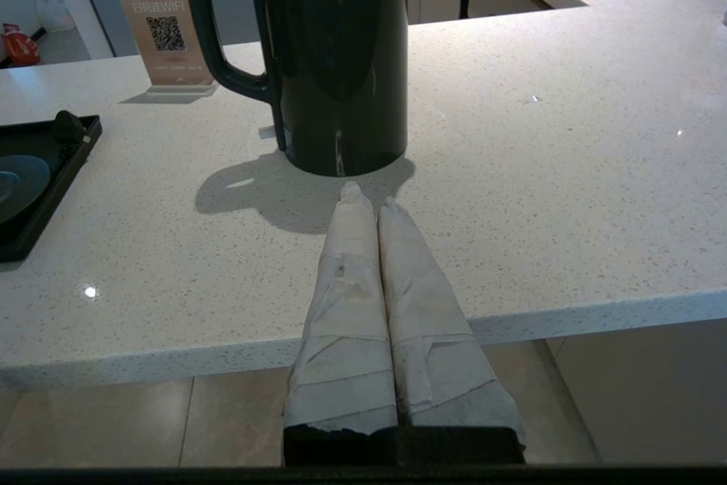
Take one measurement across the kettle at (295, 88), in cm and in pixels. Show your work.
Actual size ~ 17.2 cm
Edge pixels: (227, 88), (407, 88)
Size in the image = 407 - 227 = 180 px
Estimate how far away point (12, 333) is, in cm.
33.3
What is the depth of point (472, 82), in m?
0.566
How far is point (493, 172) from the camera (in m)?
0.433
